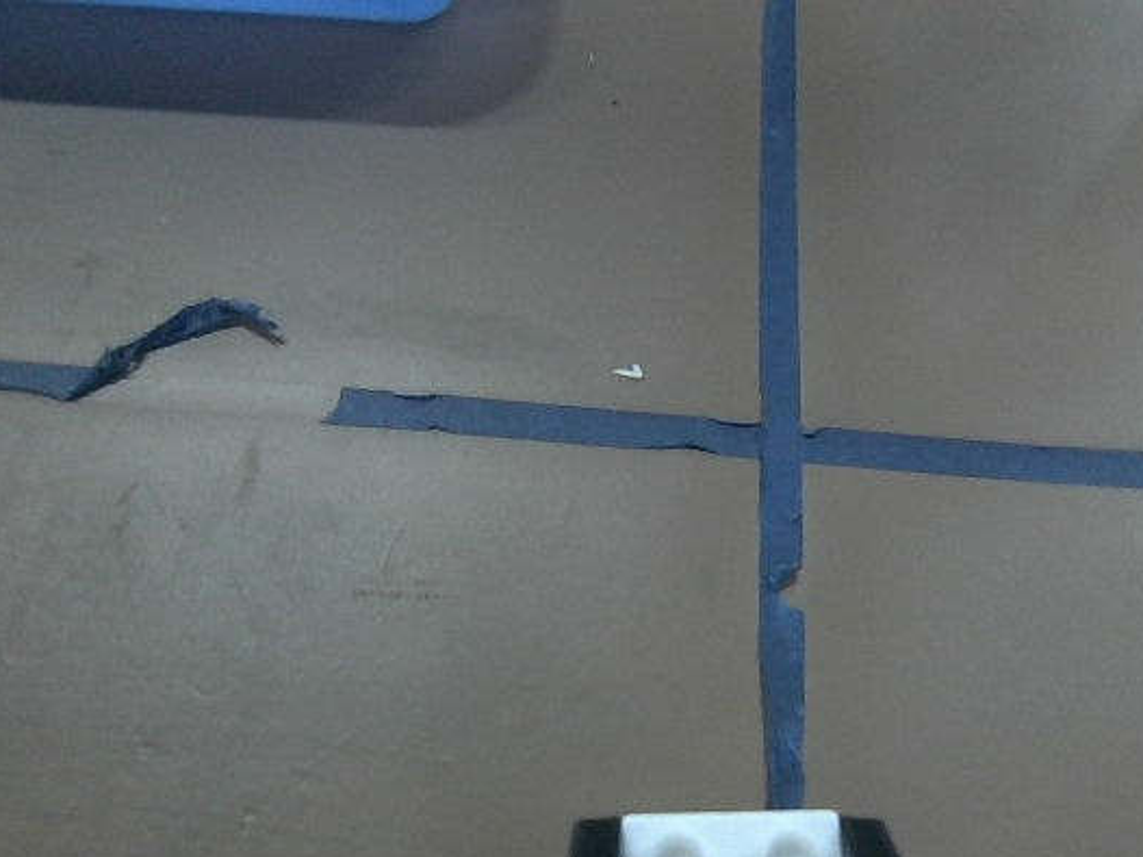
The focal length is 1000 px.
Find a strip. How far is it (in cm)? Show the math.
Pixel: (484, 417)
Edges: (336, 405), (755, 439)
Size in the image = √((755 − 336)² + (439 − 405)²) = 420 px
Physical size ≈ 9.8 cm
Depth = focal length × physical size ÷ size in the image = 1000 × 9.8 ÷ 420 = 23.3 cm
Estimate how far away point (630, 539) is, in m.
0.221
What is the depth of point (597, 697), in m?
0.205
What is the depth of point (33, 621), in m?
0.205
